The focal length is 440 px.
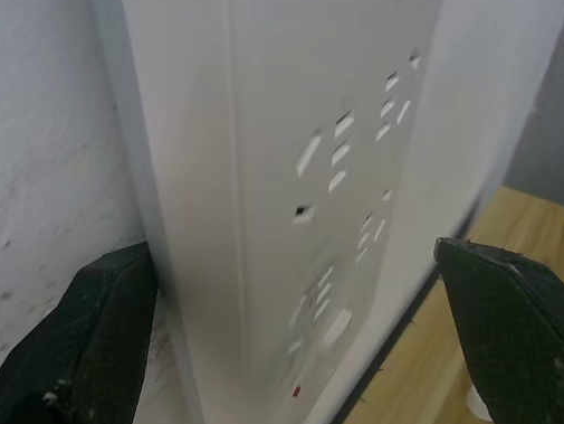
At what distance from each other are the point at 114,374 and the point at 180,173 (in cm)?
3.4

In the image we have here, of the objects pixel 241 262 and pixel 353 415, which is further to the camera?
pixel 353 415

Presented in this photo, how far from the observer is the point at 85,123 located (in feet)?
0.25

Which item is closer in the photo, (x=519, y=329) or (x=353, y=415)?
(x=519, y=329)

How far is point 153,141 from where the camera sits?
0.07 meters

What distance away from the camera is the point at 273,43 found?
0.07 m

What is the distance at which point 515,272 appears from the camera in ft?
0.25

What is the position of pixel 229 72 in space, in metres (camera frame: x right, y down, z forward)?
(-0.008, -0.021, 0.067)

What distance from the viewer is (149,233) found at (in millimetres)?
86

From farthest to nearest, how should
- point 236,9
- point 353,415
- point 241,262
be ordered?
1. point 353,415
2. point 241,262
3. point 236,9

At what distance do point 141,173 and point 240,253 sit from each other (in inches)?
0.93

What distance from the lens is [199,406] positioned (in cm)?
12.0

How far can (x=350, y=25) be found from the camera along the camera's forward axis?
3.31 inches

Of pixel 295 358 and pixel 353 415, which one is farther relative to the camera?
pixel 353 415

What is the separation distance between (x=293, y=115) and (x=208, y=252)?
0.03 metres

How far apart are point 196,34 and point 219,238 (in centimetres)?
3.6

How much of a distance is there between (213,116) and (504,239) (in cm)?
52.3

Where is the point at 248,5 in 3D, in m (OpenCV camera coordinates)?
(-0.005, -0.030, 0.063)

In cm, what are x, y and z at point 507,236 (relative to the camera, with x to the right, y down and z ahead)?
(26.4, 2.9, 52.3)

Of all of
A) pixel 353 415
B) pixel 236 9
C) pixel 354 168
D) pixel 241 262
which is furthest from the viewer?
pixel 353 415

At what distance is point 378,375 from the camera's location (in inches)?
14.68

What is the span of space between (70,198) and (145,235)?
0.02 metres

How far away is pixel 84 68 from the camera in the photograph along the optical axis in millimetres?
72
